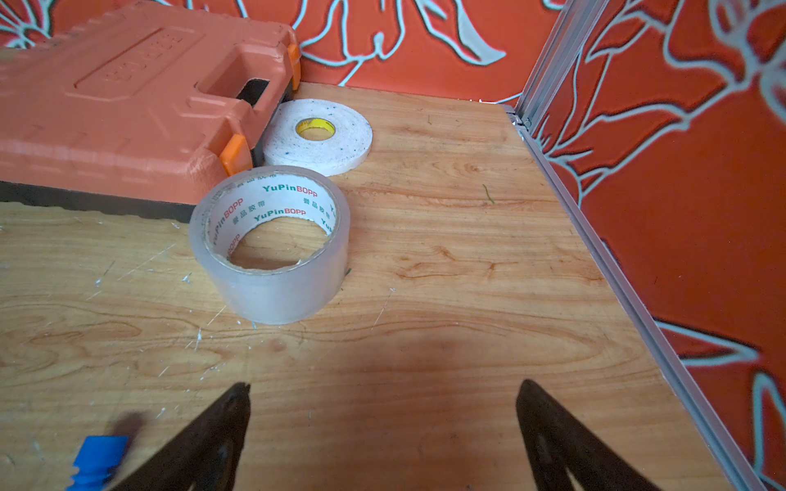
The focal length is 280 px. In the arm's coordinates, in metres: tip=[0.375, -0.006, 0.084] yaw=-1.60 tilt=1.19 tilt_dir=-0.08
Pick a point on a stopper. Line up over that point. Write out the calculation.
Stopper: at (98, 461)
Going straight down, the gripper lands at: (367, 434)
Error right in the picture: about -0.120 m
Error up in the picture: about -0.015 m
Picture right, in the arm's axes = (cos(yaw), sin(yaw)) = (cos(-1.60), sin(-1.60)) = (-0.029, -1.000)
Picture up, in the arm's axes = (-sin(yaw), cos(yaw)) = (1.000, -0.029)
Move = error right * picture right + error up * picture up = -0.120 * (-0.029, -1.000) + (-0.015) * (1.000, -0.029) = (-0.012, 0.120) m
Target = tip + move = (0.375, -0.006) + (-0.012, 0.120) = (0.363, 0.114) m
Distance to move = sqrt((-0.012)^2 + 0.120^2) = 0.121 m
Lined up already (within 0.02 m)? 0.121 >= 0.02, so no
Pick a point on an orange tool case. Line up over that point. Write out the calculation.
Orange tool case: at (128, 98)
Going straight down, the gripper lands at: (367, 434)
Error right in the picture: about -0.202 m
Error up in the picture: about 0.188 m
Picture right, in the arm's axes = (cos(yaw), sin(yaw)) = (cos(-1.60), sin(-1.60)) = (-0.029, -1.000)
Picture up, in the arm's axes = (-sin(yaw), cos(yaw)) = (1.000, -0.029)
Move = error right * picture right + error up * picture up = -0.202 * (-0.029, -1.000) + 0.188 * (1.000, -0.029) = (0.194, 0.197) m
Target = tip + move = (0.375, -0.006) + (0.194, 0.197) = (0.569, 0.191) m
Distance to move = sqrt(0.194^2 + 0.197^2) = 0.276 m
Lined up already (within 0.02 m)? 0.276 >= 0.02, so no
